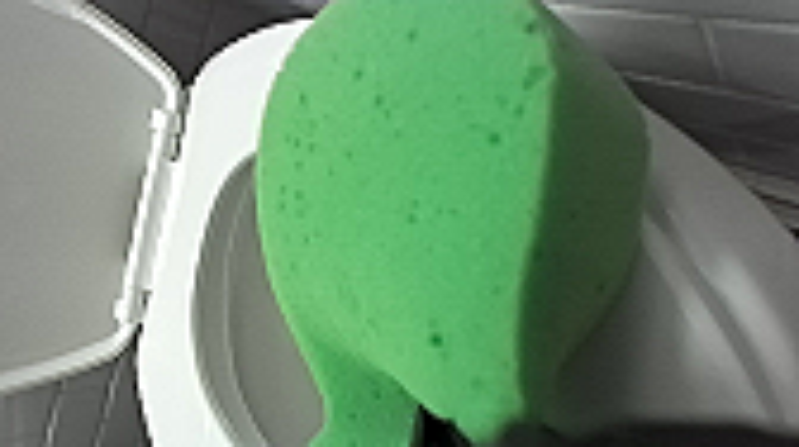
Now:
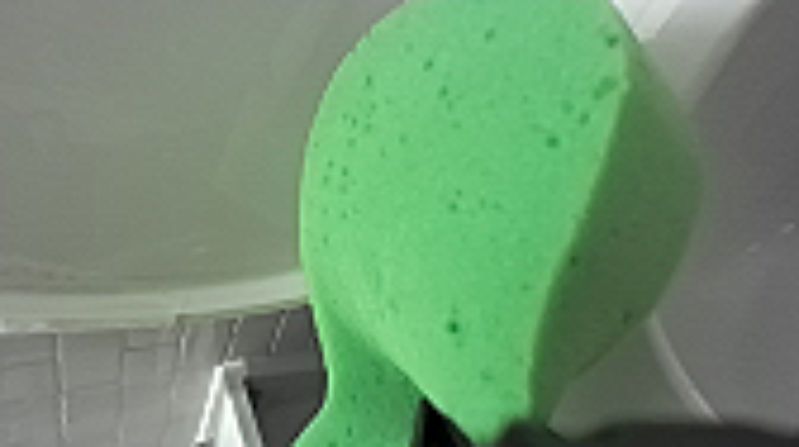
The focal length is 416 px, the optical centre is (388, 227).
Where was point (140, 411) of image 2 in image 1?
out of view
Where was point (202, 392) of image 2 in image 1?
out of view
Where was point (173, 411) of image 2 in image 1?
out of view
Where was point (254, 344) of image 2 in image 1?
out of view
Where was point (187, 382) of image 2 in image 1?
out of view
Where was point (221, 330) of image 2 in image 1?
out of view
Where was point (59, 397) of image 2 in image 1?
out of view
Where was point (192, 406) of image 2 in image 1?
out of view
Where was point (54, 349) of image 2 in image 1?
out of view
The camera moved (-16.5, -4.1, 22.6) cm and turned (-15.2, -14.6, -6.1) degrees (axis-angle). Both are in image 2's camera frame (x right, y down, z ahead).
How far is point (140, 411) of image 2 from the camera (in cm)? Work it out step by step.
In image 1: out of view, so can't triangulate
Depth by eye ~ 72.4 cm
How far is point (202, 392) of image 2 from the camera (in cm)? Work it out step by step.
In image 1: out of view, so can't triangulate
Depth by eye ~ 77.3 cm
